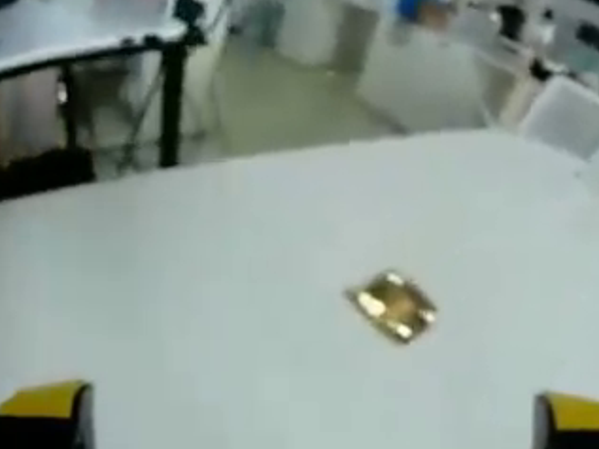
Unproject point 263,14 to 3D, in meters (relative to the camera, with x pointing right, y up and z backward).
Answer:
(-0.341, 1.921, -3.300)

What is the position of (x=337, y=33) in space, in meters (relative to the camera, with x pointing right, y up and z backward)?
(0.296, 1.533, -2.941)

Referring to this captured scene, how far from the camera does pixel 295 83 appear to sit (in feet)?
9.178

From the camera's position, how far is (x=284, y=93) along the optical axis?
2593 mm

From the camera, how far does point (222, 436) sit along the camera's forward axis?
0.659 feet

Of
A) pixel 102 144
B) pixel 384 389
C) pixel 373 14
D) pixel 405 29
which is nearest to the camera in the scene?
pixel 384 389

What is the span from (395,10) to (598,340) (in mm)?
2555

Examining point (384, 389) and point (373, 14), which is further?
point (373, 14)

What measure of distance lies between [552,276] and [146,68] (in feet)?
5.921

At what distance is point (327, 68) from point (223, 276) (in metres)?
3.148

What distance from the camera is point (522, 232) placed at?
0.452m

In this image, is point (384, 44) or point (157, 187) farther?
point (384, 44)

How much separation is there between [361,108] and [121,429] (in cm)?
269.6

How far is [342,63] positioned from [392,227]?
293.9 centimetres

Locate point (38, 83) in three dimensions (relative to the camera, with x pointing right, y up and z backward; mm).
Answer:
(-978, 511, -1197)

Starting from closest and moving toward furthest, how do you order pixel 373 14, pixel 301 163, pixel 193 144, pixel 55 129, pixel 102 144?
pixel 301 163
pixel 55 129
pixel 102 144
pixel 193 144
pixel 373 14

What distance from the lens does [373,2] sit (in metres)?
2.507

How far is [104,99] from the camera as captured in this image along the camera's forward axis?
1.844 meters

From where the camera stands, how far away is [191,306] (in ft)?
0.892

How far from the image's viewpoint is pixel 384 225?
402mm

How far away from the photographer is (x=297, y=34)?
3.175 metres

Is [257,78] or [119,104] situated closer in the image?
[119,104]

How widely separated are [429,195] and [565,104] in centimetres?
111.4
